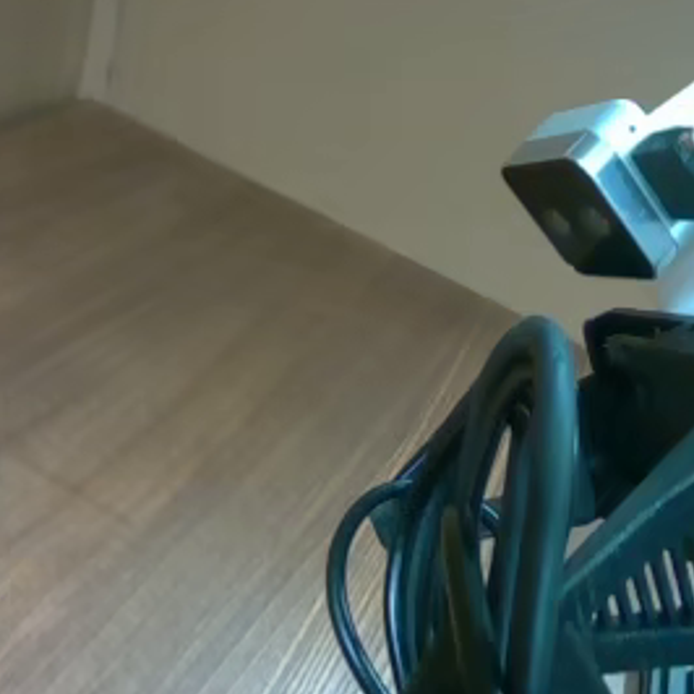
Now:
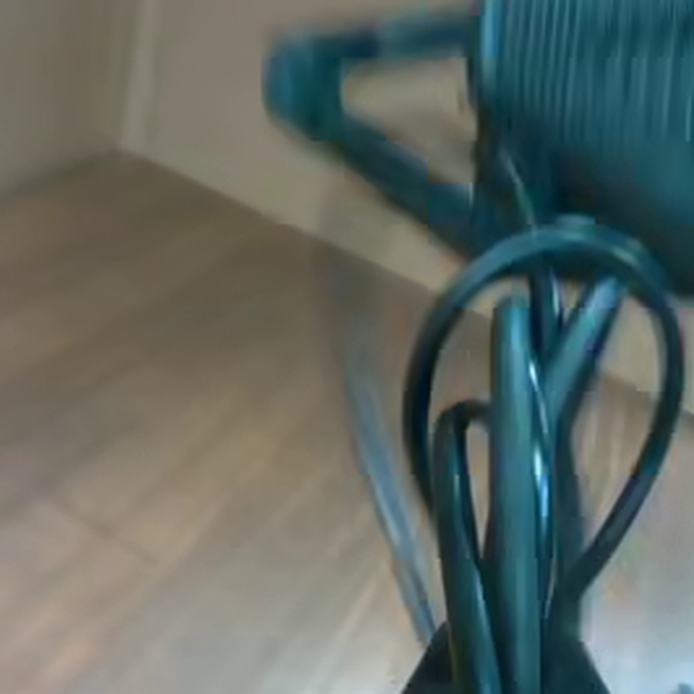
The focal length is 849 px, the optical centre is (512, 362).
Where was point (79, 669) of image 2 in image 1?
[51, 628]
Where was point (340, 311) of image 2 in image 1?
[310, 274]
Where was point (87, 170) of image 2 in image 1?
[46, 118]
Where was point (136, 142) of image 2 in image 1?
[97, 89]
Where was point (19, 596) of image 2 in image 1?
out of view
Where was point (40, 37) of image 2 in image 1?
out of view
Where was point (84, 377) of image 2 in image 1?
[49, 331]
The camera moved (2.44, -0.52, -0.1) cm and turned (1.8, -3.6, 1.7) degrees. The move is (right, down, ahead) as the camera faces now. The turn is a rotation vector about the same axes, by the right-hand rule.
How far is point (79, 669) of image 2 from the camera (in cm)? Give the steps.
Match in image 1: (51, 628)
Lens distortion: small
Without the rotation = (51, 628) rotated by (-1.8, 3.6, -1.7) degrees = (122, 661)
Shift in x = 122 - 79 = 43 px
Pixels from centre = 122 - 512 = -390 px
Depth = (focal length * move right - pixels from centre * move ahead) / shift = (849 * 2.44 - (-390) * (-0.1)) / 43 = (2071.56 - 39) / 43 = 2032.56 / 43 = 47.3 cm
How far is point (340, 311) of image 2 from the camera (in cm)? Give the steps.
Match in image 1: (310, 274)
Lens distortion: small
Without the rotation = (310, 274) rotated by (-1.8, 3.6, -1.7) degrees = (364, 307)
Shift in x = 364 - 340 = 24 px
Pixels from centre = 364 - 512 = -148 px
Depth = (focal length * move right - pixels from centre * move ahead) / shift = (849 * 2.44 - (-148) * (-0.1)) / 24 = (2071.56 - 14.8) / 24 = 2056.76 / 24 = 85.7 cm
